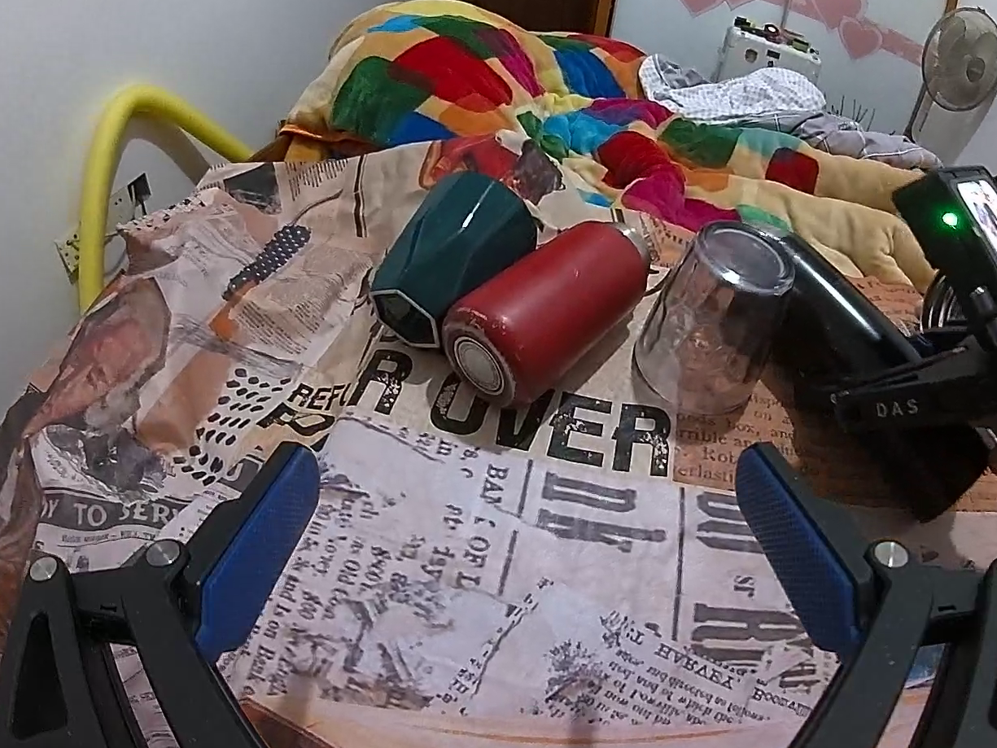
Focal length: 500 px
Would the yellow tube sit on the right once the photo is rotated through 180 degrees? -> Yes
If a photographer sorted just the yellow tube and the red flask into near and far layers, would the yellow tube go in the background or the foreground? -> The background
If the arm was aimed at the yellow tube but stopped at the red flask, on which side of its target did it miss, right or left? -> Right
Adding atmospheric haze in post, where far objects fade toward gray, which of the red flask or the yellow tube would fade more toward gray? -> The yellow tube
